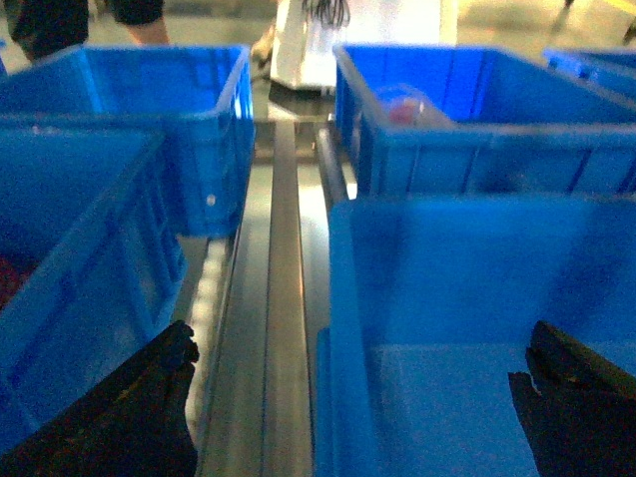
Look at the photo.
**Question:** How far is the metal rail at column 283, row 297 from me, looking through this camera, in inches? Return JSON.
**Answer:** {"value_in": 16.5}

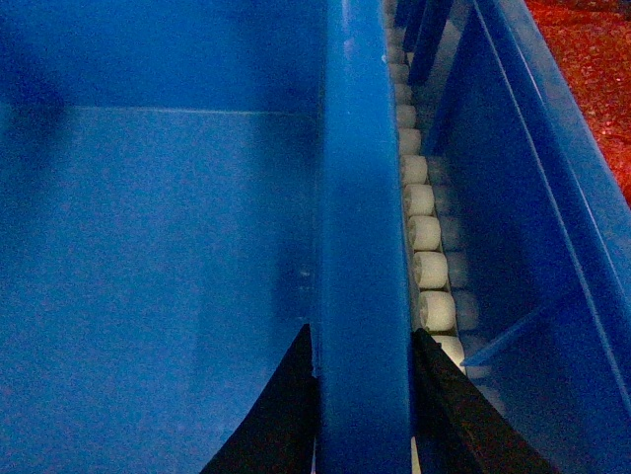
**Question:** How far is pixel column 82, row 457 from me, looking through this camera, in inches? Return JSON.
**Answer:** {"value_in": 7.8}

